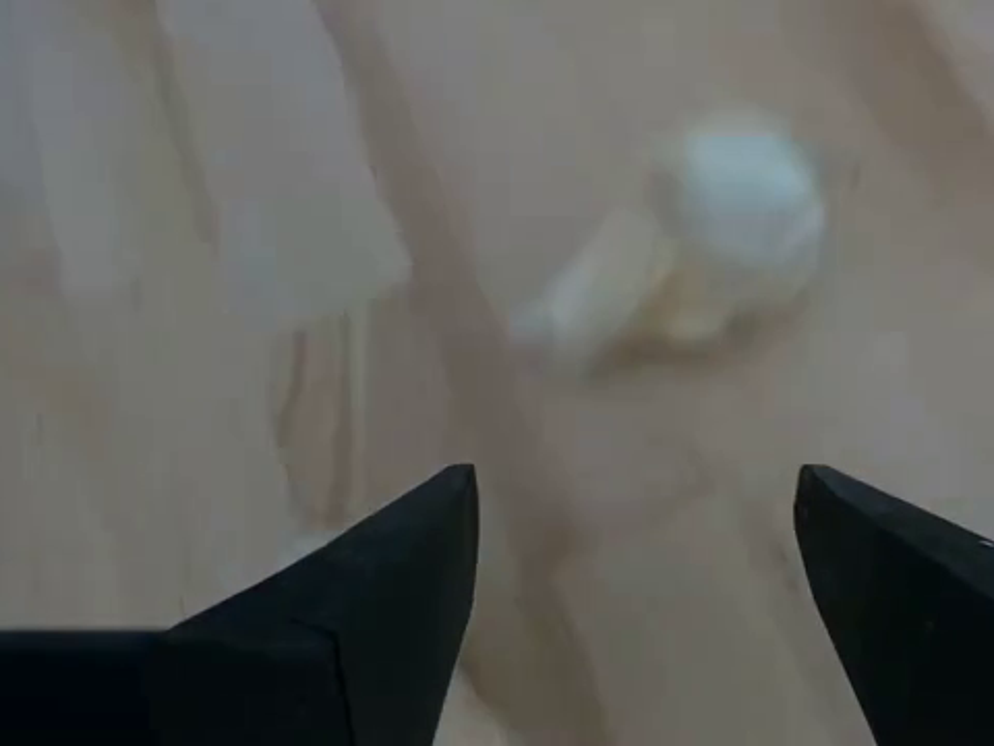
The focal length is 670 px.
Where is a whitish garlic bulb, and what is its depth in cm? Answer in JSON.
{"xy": [696, 257], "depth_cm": 15.5}
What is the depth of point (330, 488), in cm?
15.6
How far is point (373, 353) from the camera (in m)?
0.163
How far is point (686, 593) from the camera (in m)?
0.139
